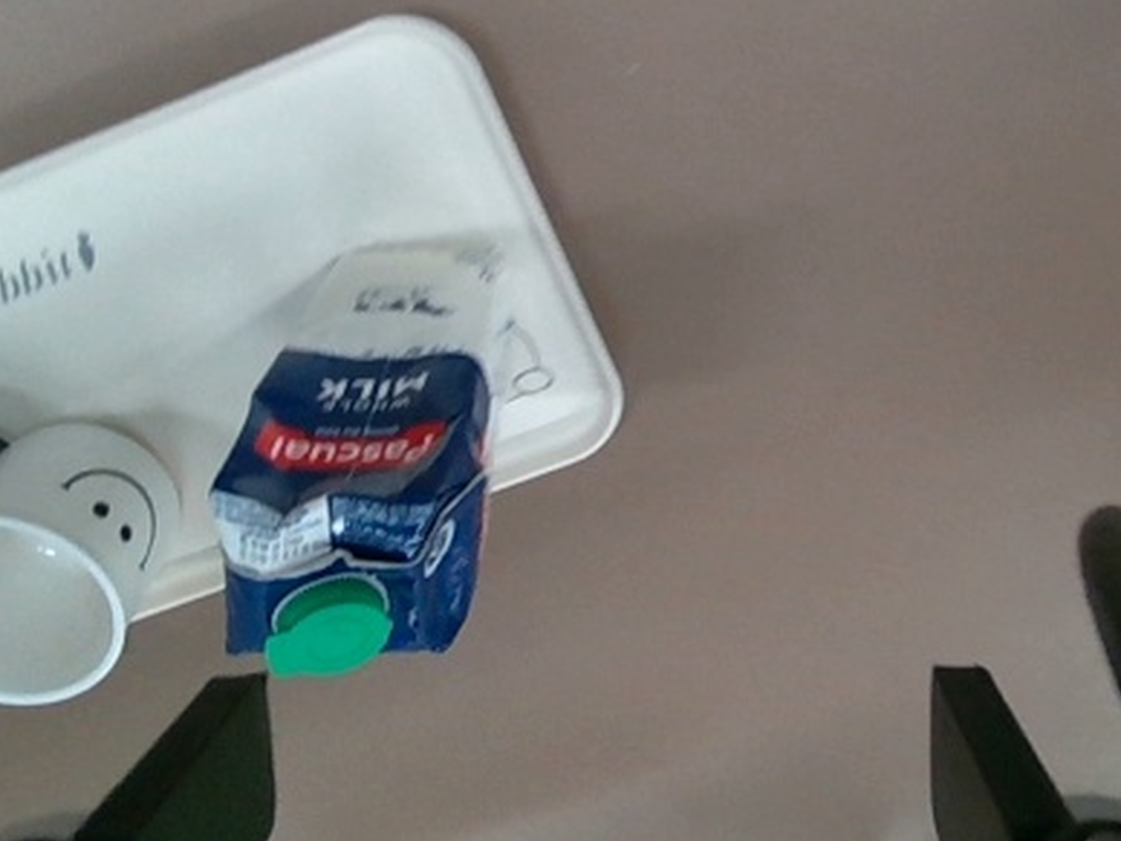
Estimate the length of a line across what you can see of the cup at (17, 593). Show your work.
Actual span: about 11.2 cm
Endpoints: (15, 704), (21, 438)
Apparent span = sqrt((21 - 15)^2 + (704 - 438)^2) = 266 px
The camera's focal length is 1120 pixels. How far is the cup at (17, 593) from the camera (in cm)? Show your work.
Depth = focal length * actual span / apparent span = 1120 * 11.2 / 266 = 47.2 cm
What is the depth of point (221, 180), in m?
0.47
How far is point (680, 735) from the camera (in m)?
0.61
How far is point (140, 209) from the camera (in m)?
0.48
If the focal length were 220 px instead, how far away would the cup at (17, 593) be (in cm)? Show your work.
Depth = focal length * actual span / apparent span = 220 * 11.2 / 266 = 9.3 cm
